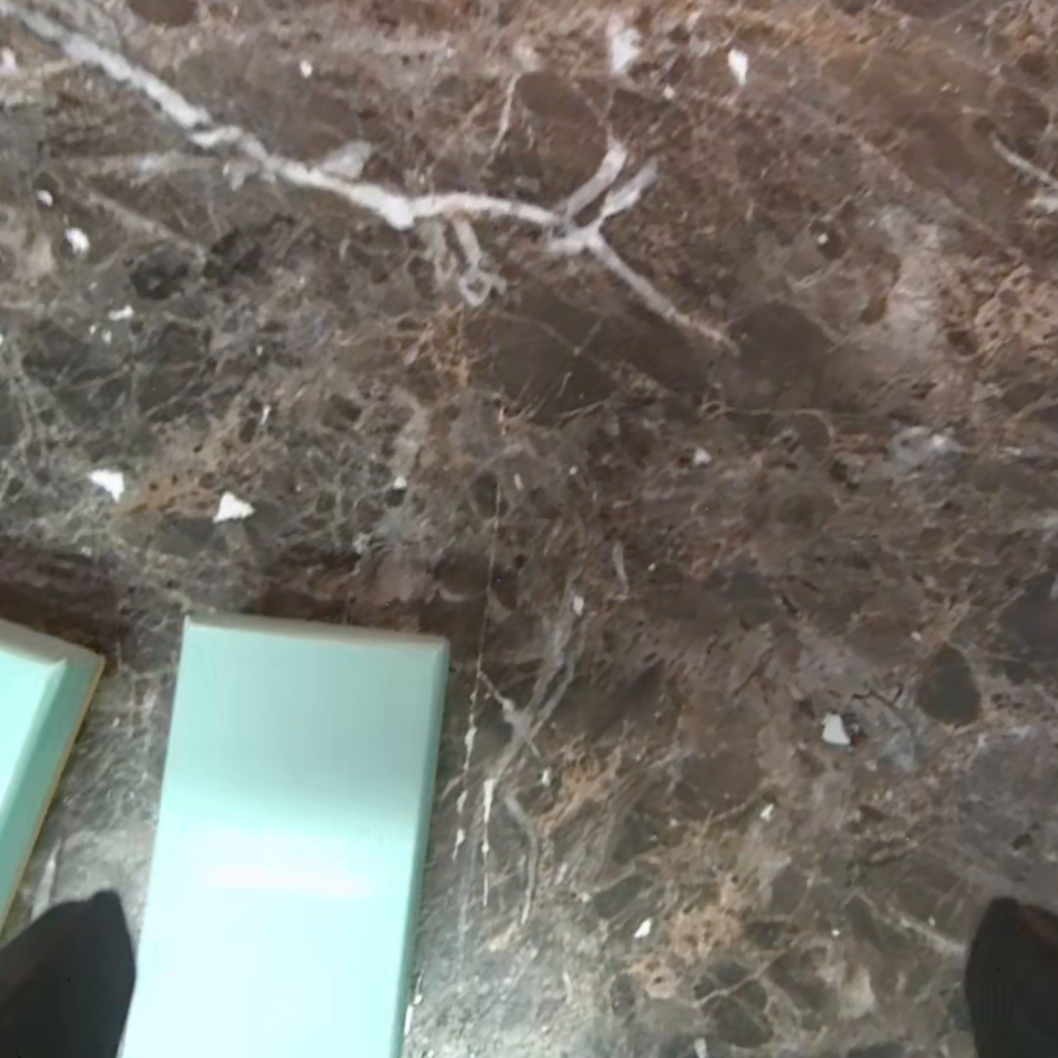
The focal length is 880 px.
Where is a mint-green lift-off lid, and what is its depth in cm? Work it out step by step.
Pixel: (308, 712)
Endpoints: (154, 843), (418, 875)
Size in pixels = sqrt((418 - 154)^2 + (875 - 843)^2) = 266 px
Actual size ≈ 5.0 cm
Depth = focal length * actual size / size in pixels = 880 * 5.0 / 266 = 16.5 cm
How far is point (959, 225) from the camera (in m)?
0.229
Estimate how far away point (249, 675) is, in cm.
17.3
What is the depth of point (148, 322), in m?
0.208
